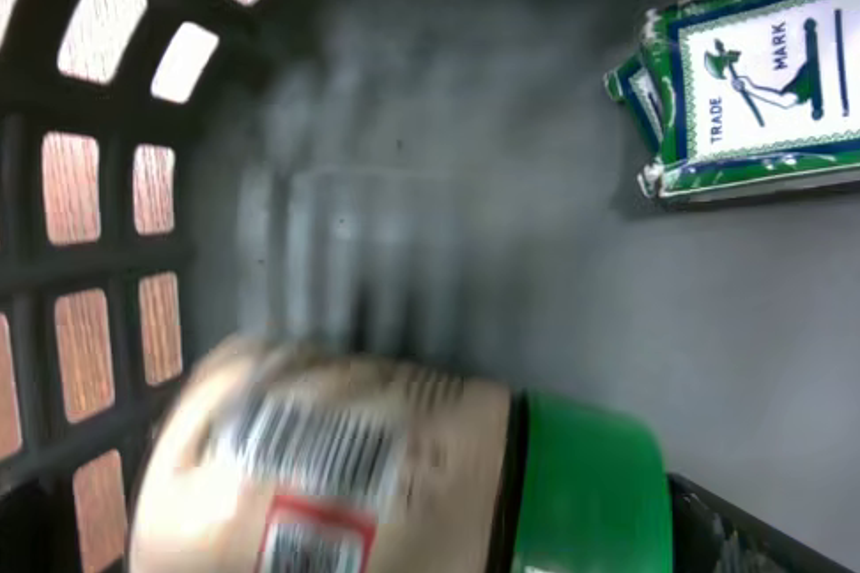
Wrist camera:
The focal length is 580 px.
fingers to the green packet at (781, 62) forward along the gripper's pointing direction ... 2.6 centimeters.
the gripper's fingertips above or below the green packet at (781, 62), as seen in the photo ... Below.
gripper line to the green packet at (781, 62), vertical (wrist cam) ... 6.7 centimeters up.
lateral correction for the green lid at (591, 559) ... Right.
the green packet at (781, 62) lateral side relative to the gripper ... Right.
